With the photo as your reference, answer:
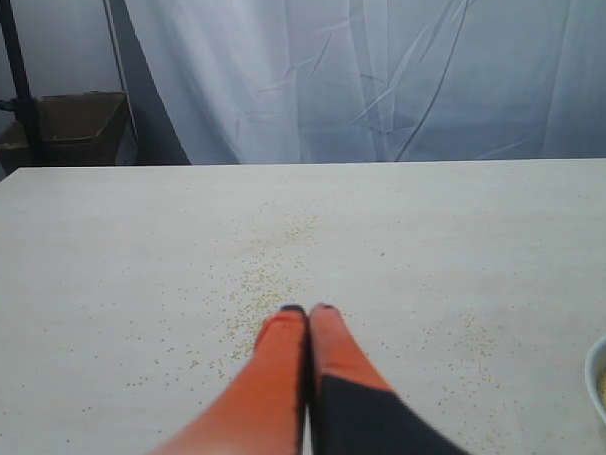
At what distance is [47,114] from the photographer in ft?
3.17

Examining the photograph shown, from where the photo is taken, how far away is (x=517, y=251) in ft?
1.65

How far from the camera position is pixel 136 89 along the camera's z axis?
951 millimetres

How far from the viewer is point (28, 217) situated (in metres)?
0.61

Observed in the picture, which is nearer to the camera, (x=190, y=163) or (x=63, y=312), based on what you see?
(x=63, y=312)

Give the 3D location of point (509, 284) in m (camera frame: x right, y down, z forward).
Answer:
(0.190, 0.052, 0.457)

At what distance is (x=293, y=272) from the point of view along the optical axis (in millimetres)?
488

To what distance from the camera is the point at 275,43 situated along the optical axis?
776 millimetres

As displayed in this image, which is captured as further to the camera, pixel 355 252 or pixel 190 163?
pixel 190 163

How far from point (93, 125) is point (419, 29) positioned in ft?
2.07

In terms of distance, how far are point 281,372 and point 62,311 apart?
1.404ft

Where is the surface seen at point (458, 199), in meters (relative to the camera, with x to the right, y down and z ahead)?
(0.191, -0.035, 0.604)

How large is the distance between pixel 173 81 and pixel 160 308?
1.725 feet

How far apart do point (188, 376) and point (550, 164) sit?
557mm

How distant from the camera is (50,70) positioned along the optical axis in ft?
3.12

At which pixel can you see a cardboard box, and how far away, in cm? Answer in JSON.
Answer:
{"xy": [76, 126], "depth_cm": 96.8}

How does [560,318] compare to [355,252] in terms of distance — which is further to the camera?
[355,252]

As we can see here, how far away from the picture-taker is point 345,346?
96 mm
